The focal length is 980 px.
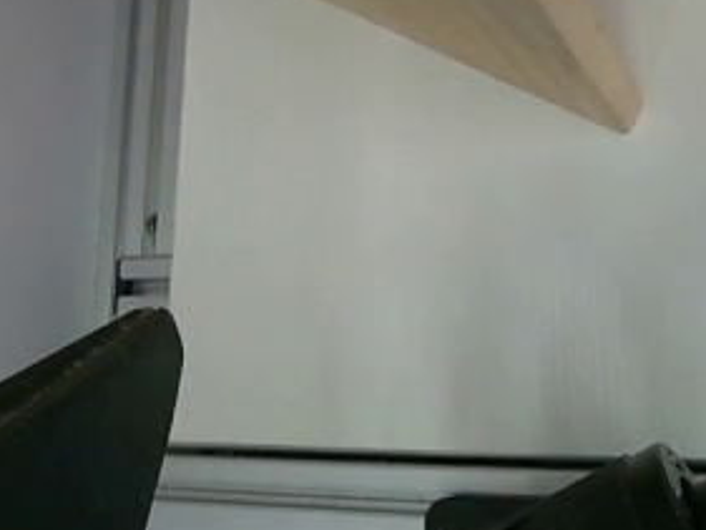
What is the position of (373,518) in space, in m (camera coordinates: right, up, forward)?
(0.009, -0.100, 0.396)

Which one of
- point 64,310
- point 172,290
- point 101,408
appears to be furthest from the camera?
point 64,310

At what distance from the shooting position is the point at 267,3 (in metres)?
0.451

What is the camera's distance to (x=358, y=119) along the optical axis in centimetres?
42.3

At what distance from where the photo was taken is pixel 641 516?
0.744 feet

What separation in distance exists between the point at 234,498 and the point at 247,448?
0.069 feet

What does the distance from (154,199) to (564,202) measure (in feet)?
0.675

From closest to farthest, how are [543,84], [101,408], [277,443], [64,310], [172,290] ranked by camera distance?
[101,408] → [543,84] → [277,443] → [172,290] → [64,310]

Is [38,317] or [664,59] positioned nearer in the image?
[664,59]

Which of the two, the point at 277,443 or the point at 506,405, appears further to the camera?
the point at 277,443

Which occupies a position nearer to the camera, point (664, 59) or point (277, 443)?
point (664, 59)

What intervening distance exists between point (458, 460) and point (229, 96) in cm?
19.3

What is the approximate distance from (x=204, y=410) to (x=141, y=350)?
305 mm

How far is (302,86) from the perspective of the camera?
1.434ft

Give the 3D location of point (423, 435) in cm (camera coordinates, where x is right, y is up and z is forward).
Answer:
(2.9, -6.7, 39.4)

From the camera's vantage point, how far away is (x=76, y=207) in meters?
0.501

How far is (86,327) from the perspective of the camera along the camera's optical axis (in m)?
0.498

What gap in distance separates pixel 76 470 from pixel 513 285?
0.285m

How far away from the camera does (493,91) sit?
0.398 m

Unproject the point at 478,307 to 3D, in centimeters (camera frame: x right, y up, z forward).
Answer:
(5.0, -1.7, 39.0)

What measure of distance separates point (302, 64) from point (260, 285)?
0.100m

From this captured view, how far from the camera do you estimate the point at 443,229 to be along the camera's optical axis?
40.0 cm

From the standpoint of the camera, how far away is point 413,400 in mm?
397
